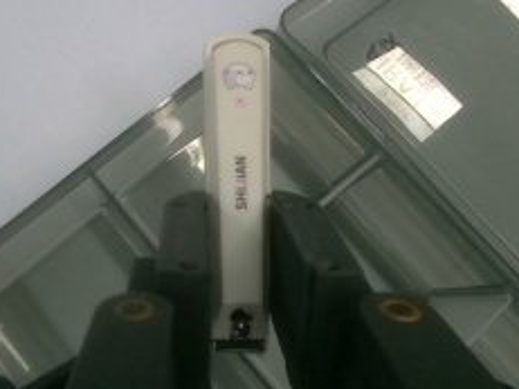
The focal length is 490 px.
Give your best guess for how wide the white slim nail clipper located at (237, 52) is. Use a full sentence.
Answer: The breadth of the white slim nail clipper located at (237, 52) is about 11 mm.
